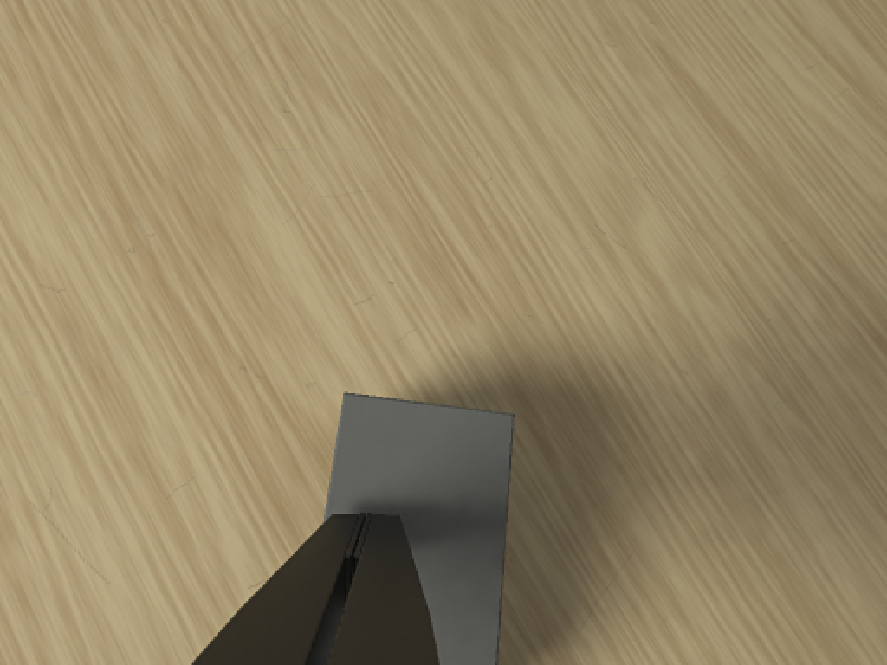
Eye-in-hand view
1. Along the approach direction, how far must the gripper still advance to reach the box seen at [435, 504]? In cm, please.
~1.0 centimeters
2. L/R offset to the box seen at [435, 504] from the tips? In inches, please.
0.7 inches right
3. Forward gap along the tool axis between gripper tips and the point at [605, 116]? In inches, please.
~6.9 inches
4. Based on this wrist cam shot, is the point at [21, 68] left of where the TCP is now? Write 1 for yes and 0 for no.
1
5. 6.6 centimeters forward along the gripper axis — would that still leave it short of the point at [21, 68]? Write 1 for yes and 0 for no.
1
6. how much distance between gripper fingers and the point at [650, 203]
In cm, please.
~23.2 centimeters
